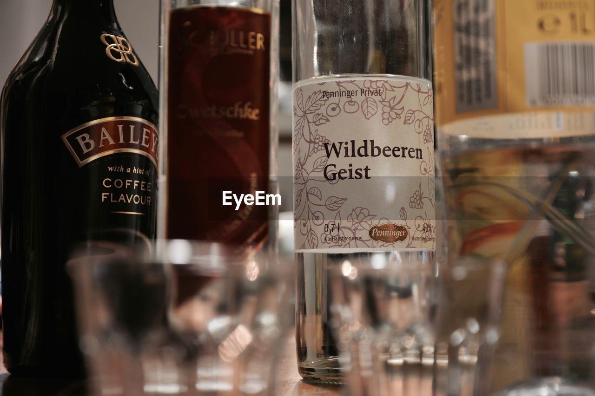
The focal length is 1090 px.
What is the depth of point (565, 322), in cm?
47.6
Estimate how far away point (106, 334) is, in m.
0.398
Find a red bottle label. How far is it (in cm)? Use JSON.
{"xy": [218, 122], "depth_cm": 58.2}
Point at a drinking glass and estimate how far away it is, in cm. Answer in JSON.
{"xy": [180, 319], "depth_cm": 39.1}
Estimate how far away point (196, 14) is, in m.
0.599
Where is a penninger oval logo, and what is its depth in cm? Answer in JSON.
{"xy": [388, 233], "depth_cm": 51.8}
